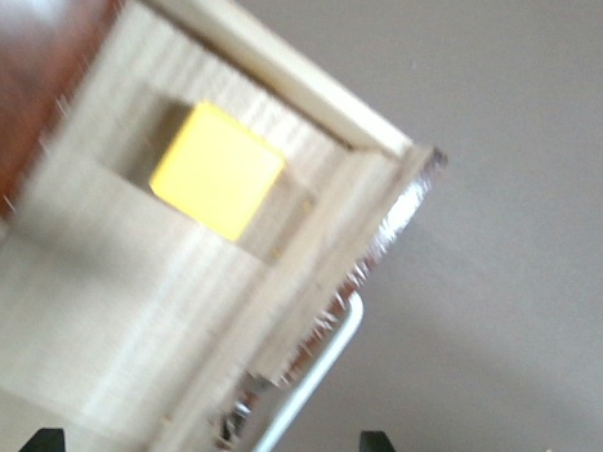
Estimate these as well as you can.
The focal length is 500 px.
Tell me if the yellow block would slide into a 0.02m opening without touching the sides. No
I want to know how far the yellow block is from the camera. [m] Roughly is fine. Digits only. 0.23
